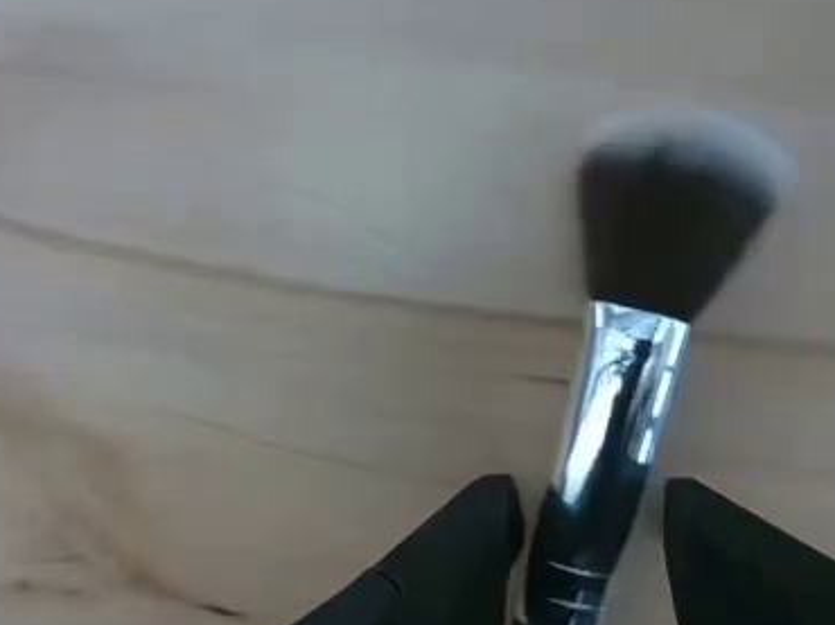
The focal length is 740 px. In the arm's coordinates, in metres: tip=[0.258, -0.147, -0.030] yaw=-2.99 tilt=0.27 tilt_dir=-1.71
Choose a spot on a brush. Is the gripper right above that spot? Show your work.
Brush: pixel (628, 395)
Where the gripper would land: (584, 502)
Error right in the picture ≈ 0.003 m
Error up in the picture ≈ 0.018 m
Picture right, in the arm's axes = (cos(yaw), sin(yaw)) = (cos(-2.99), sin(-2.99)) = (-0.989, -0.151)
Picture up, in the arm's axes = (-sin(yaw), cos(yaw)) = (0.151, -0.989)
Move = error right * picture right + error up * picture up = 0.003 * (-0.989, -0.151) + 0.018 * (0.151, -0.989) = (0.000, -0.018) m
New position = tip + move = (0.258, -0.147) + (0.000, -0.018) = (0.258, -0.165) m
Distance to move = sqrt(0.000^2 + (-0.018)^2) = 0.018 m
Lined up (within 0.02 m)? 0.018 < 0.02, so yes
